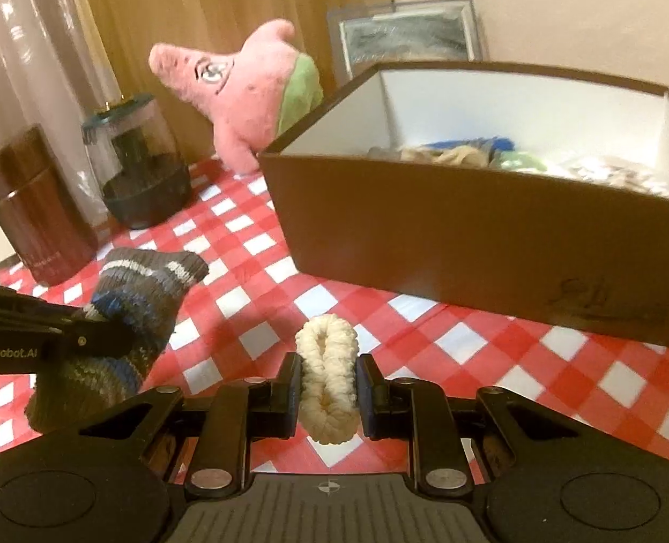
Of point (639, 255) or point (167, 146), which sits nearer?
point (639, 255)

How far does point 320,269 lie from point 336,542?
0.963ft

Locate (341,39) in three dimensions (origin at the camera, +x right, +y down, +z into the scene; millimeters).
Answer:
(12, -340, 515)

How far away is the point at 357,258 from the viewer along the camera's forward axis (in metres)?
0.304

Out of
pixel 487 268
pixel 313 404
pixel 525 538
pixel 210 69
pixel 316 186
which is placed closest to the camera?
pixel 525 538

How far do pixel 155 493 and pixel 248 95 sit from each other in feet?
1.624

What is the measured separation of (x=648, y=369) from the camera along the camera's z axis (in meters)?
0.206

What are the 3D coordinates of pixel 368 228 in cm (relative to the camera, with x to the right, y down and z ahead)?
(2.3, -3.0, 27.7)

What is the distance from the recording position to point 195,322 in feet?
1.102

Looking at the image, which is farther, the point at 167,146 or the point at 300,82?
the point at 300,82

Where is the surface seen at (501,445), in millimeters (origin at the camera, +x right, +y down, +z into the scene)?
(33, 34, 69)

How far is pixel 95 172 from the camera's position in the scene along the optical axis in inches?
17.21

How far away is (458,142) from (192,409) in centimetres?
40.2

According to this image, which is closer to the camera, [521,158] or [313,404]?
[313,404]

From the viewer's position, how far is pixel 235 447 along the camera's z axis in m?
0.066

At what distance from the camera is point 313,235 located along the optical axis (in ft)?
1.013

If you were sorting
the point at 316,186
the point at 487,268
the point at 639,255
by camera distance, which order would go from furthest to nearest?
1. the point at 316,186
2. the point at 487,268
3. the point at 639,255

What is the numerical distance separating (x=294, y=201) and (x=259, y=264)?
102 mm

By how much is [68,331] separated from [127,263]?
0.239 ft

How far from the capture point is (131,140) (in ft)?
1.366

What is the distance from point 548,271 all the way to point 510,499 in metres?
0.211

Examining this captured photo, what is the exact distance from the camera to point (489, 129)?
415 millimetres

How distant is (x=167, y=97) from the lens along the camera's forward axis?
1.649ft
